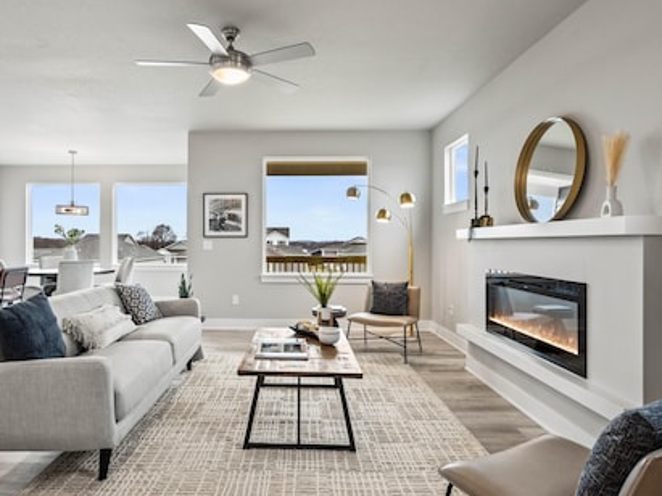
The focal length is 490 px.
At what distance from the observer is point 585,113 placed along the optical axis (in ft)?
10.2

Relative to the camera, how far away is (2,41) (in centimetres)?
323

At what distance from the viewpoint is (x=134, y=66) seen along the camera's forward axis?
3866 mm

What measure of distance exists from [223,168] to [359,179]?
1.81 meters

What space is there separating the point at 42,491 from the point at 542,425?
2854 mm

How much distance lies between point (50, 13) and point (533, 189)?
136 inches

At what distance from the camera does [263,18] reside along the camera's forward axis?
307cm

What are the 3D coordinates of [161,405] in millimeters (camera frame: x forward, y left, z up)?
(3359, 1202, -1107)

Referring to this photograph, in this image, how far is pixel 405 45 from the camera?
3.63 meters

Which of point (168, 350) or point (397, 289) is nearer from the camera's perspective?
point (168, 350)

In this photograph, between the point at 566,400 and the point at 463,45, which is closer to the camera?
the point at 566,400

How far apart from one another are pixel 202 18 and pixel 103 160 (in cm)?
614

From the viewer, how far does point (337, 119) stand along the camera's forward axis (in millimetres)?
5781

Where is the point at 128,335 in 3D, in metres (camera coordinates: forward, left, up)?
(3.54, 1.53, -0.66)

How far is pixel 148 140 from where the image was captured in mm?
6742

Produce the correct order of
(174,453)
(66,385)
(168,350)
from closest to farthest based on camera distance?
(66,385) < (174,453) < (168,350)

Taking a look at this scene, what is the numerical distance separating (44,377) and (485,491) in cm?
193

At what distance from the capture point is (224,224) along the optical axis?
6299 mm

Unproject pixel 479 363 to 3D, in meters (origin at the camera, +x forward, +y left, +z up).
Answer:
(4.28, -1.23, -0.97)

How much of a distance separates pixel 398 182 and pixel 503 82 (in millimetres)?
2298

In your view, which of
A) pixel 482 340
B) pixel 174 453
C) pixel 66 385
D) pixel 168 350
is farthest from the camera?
pixel 482 340

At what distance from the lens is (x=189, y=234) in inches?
247
